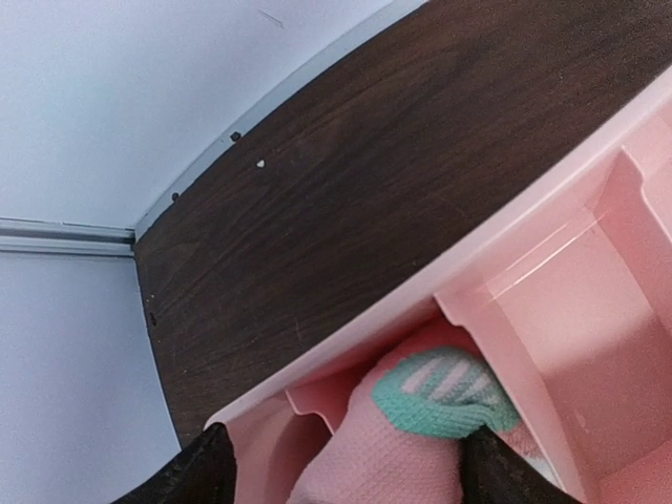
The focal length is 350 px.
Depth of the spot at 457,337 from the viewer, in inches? 3.9
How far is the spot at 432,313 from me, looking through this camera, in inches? 3.8
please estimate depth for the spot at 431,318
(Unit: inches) 4.0
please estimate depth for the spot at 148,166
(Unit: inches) 10.9
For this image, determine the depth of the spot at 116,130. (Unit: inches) 8.6
